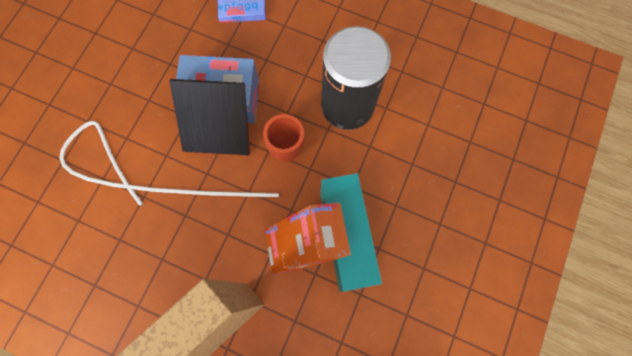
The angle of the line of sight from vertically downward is 15°.
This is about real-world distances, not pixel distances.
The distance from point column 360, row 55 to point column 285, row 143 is 151 millimeters.
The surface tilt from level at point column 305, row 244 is 60°.
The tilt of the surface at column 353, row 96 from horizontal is 90°.
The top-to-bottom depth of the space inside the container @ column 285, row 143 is 36 millimeters.
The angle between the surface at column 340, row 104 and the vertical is 0°.
